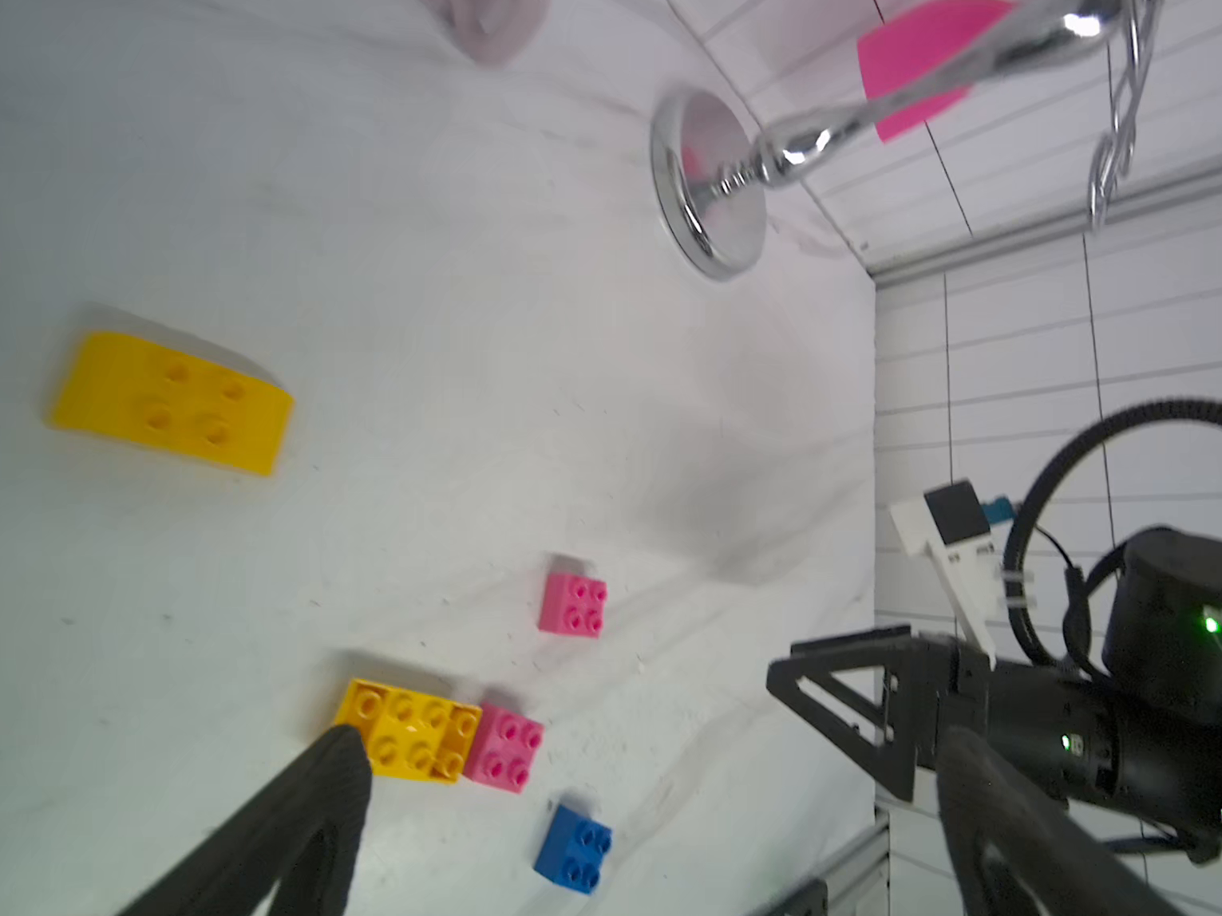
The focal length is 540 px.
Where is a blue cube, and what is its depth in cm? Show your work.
Pixel: (578, 841)
Endpoints: (545, 839), (602, 861)
Apparent size = √((602 - 545)² + (861 - 839)²) = 61 px
Actual size ≈ 3.7 cm
Depth = focal length × actual size / apparent size = 540 × 3.7 / 61 = 32.8 cm
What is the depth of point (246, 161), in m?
0.218
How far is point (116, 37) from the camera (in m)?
0.191
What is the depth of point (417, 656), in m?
0.259
